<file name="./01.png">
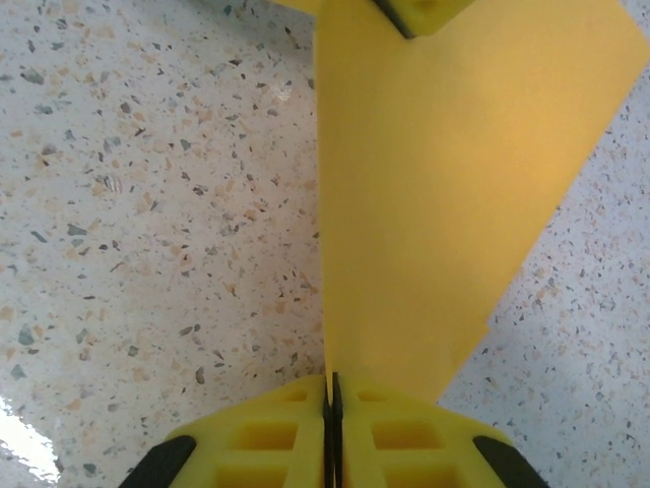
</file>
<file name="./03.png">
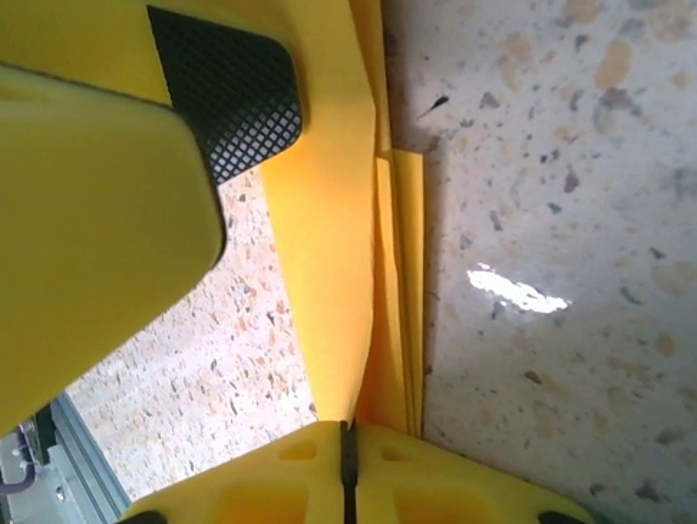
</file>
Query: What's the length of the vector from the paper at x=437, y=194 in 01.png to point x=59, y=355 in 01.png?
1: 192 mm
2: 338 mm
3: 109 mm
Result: 3: 109 mm
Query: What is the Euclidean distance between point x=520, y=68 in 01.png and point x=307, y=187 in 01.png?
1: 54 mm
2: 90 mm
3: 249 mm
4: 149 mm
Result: 2: 90 mm
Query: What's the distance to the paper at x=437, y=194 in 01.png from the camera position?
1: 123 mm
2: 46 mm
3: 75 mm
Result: 1: 123 mm
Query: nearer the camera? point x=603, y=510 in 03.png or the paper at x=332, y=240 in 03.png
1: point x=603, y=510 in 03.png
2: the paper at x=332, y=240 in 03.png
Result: 1: point x=603, y=510 in 03.png
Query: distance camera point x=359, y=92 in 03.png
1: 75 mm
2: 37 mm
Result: 1: 75 mm
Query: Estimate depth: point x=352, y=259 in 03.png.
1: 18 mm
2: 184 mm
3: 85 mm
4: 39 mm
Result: 3: 85 mm
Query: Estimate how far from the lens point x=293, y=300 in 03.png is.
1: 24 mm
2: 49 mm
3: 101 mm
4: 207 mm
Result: 3: 101 mm
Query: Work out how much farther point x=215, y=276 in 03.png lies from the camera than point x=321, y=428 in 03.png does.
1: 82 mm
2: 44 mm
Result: 2: 44 mm
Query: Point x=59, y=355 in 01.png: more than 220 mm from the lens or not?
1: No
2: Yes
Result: 1: No
